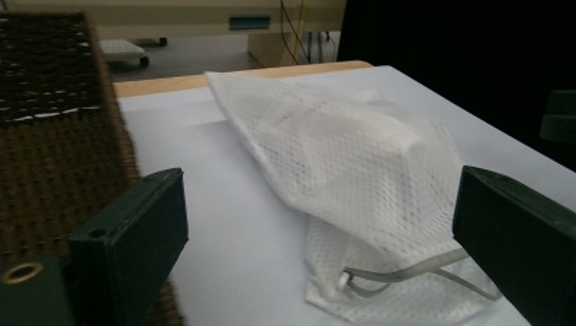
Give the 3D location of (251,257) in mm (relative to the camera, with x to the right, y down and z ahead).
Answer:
(-31, 80, 266)

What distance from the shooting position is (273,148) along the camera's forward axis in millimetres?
330

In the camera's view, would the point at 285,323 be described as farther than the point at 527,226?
Yes

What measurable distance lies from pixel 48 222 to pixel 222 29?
4.502 ft

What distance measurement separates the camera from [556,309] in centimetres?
6.4

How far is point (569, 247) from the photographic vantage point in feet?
0.200

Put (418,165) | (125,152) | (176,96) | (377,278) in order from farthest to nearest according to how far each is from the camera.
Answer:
(176,96) → (418,165) → (377,278) → (125,152)

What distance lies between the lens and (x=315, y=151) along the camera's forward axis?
0.310m

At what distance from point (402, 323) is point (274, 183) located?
0.160 metres

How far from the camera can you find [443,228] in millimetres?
245

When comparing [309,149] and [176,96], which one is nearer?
[309,149]

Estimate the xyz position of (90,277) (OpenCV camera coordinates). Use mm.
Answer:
(-39, 22, 61)

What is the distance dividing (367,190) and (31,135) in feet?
1.149

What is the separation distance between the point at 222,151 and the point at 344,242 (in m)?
0.173

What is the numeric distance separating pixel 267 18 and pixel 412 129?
1.416 m

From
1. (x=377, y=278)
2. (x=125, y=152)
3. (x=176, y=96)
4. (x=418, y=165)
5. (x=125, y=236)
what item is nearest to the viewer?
(x=125, y=236)

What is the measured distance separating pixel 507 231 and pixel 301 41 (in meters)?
1.697

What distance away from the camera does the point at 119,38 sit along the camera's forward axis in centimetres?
126.3

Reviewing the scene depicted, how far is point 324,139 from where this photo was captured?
0.309 m

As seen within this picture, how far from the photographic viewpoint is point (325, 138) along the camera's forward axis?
0.310m

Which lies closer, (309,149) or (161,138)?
(309,149)

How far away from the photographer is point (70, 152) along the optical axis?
0.319 m

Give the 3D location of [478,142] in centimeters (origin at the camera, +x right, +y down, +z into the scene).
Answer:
(27.9, -3.0, 46.0)
